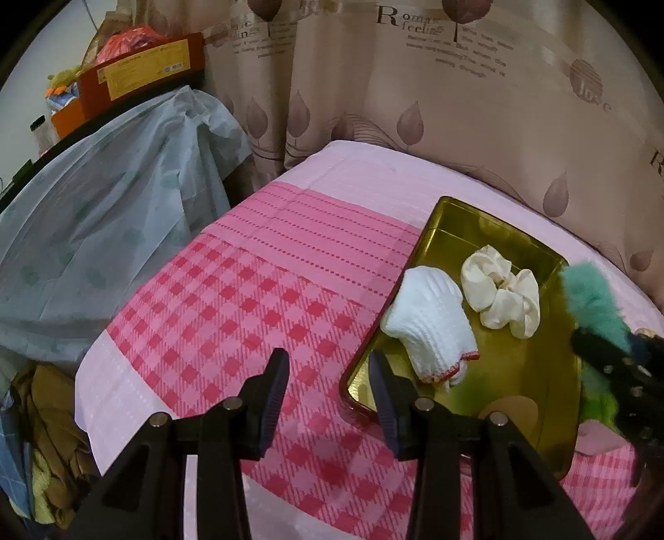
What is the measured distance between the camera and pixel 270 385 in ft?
0.29

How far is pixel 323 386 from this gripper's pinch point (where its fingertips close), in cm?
5.6

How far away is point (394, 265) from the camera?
0.808 feet

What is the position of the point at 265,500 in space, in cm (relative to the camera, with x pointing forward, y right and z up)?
(11.8, -4.0, -14.0)

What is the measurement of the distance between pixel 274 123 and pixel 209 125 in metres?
0.28

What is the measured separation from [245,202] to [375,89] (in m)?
0.32

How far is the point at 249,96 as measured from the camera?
378mm

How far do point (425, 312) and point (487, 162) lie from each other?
35.3cm

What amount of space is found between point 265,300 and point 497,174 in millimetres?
415

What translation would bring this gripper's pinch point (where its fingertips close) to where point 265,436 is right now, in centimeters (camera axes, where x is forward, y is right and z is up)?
(-6.0, -2.0, -1.5)

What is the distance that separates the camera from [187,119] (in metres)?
0.47

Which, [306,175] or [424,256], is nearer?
[424,256]

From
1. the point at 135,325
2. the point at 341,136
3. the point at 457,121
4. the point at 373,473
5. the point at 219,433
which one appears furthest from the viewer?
the point at 341,136

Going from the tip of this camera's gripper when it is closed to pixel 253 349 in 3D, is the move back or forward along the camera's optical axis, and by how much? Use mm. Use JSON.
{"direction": "forward", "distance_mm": 58}

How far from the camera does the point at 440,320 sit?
0.501ft

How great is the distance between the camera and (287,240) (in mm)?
266

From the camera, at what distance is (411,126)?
37.3 cm

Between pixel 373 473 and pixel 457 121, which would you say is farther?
pixel 457 121

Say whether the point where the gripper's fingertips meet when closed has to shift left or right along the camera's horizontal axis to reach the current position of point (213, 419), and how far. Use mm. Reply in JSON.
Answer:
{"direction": "left", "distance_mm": 36}

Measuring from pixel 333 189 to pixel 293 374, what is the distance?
25.3 centimetres

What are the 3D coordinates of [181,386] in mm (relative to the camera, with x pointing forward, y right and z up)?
(164, -114, -80)

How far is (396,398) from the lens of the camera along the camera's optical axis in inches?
3.20

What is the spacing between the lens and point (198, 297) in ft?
0.71

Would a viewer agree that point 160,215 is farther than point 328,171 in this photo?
Yes

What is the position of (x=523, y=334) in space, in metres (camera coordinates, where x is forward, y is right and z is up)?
(0.177, 0.177, -0.045)

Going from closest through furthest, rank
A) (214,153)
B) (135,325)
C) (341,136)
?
1. (135,325)
2. (341,136)
3. (214,153)

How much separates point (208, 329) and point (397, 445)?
7.07 inches
